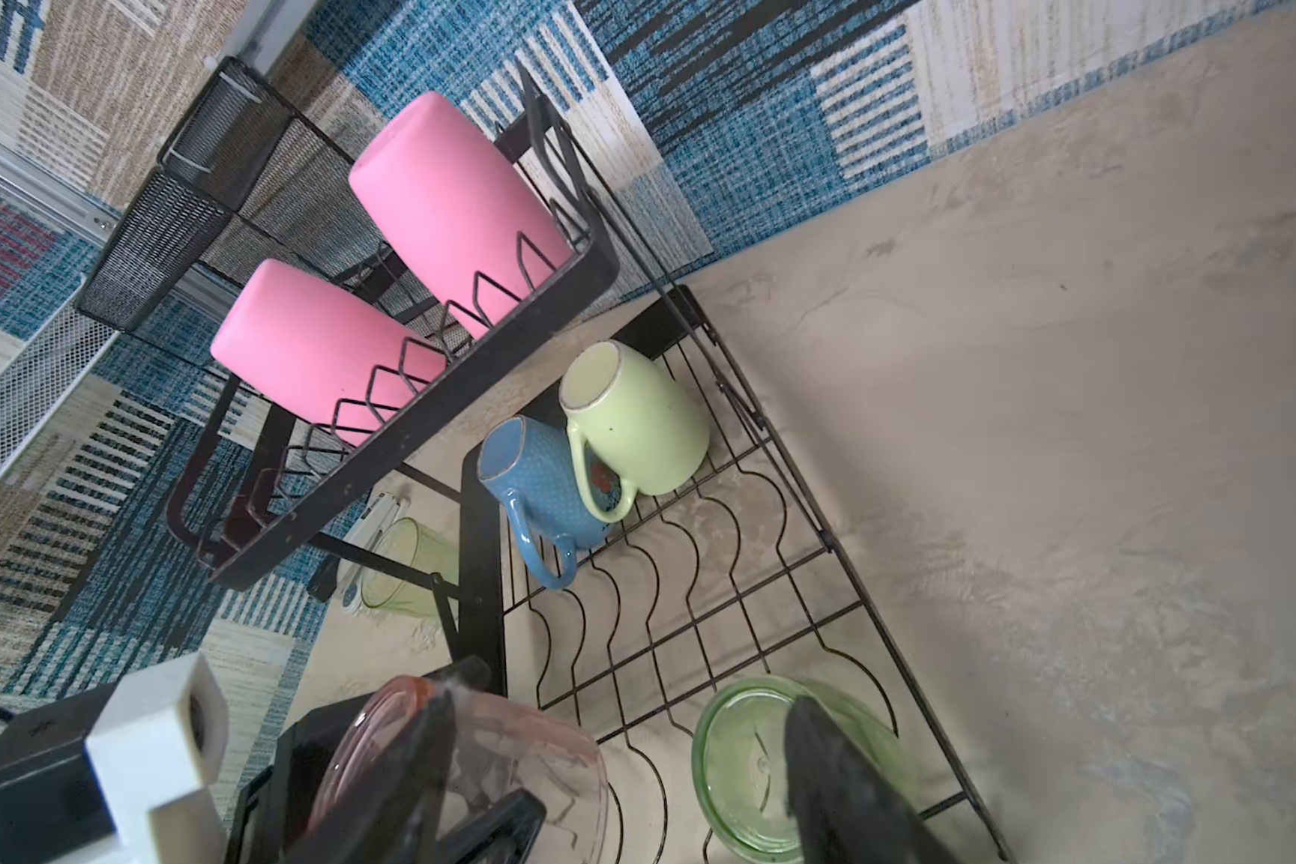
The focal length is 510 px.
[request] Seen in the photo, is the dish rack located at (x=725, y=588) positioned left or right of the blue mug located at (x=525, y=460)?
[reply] Right.
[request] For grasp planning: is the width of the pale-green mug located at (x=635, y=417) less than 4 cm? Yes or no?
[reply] No.
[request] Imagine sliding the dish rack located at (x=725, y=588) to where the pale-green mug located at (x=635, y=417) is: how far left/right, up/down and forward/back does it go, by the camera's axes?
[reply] 6.3 cm to the left, 11.2 cm up, 0.3 cm back.
